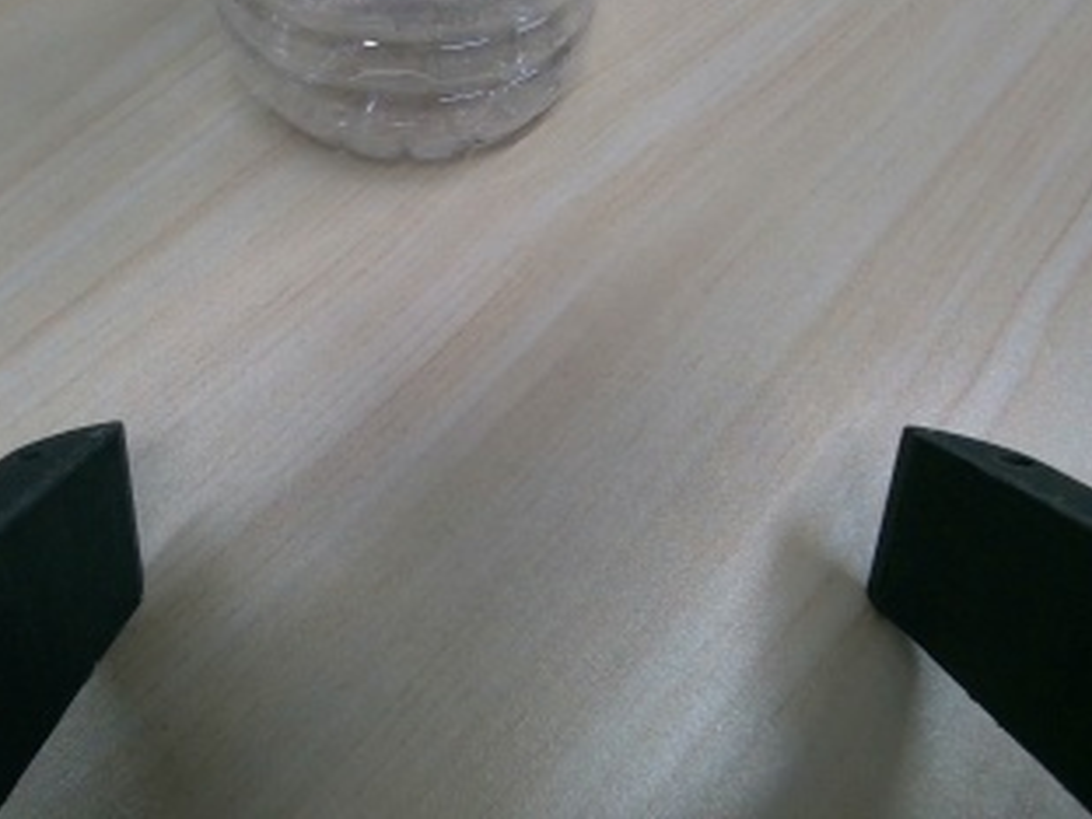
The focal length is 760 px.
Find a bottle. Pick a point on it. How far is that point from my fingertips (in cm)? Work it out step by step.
Where the fingertips would meet: at (502, 449), depth ≈ 11.4 cm
Bottle: at (407, 68), depth ≈ 12.2 cm
Forward = object depth - fingertip depth = 12.2 - 11.4 = 0.8 cm
Right of the fingertips ≈ -1.4 cm
Down from the fingertips ≈ -6.1 cm
Straight-line distance = sqrt(forward^2 + right^2 + down^2) = sqrt(0.8^2 + (-1.4)^2 + (-6.1)^2) = 6.3 cm
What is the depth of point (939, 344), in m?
0.115
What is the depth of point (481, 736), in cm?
9.1
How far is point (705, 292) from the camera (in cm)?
11.9
